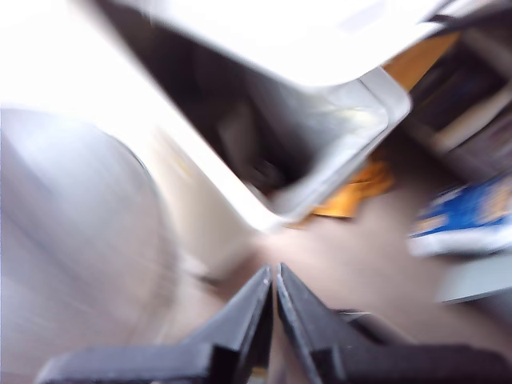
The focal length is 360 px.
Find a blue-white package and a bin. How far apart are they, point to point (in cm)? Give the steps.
Blue-white package: pixel (464, 220), depth ≈ 106.7 cm
Bin: pixel (352, 153), depth ≈ 36.8 cm
Gap across the image ≈ 50.7 cm
Depth gap = 106.7 - 36.8 = 69.9 cm
Distance = sqrt(gap across the image^2 + depth gap^2) = sqrt(50.7^2 + 69.9^2) = 86.4 cm
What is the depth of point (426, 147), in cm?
122.8
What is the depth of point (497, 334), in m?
1.176
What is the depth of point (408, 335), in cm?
108.1
